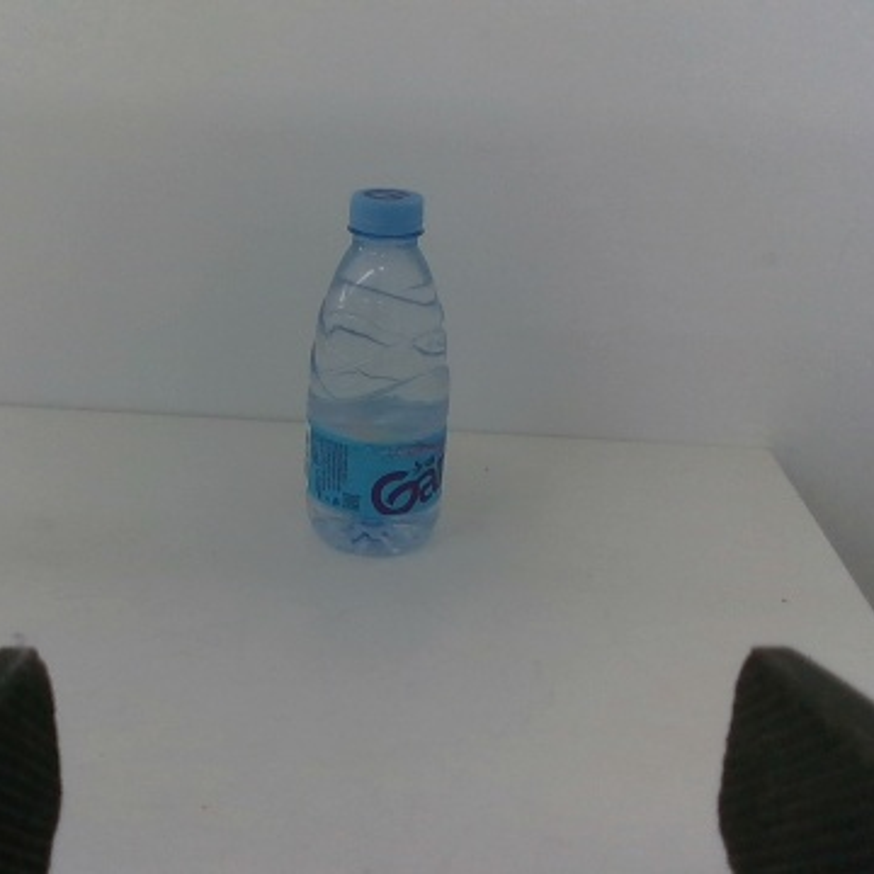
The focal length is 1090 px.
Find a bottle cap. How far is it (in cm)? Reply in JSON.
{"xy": [387, 207], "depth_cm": 46.7}
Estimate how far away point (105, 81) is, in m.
0.576
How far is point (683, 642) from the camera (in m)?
0.463
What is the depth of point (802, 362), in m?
0.622
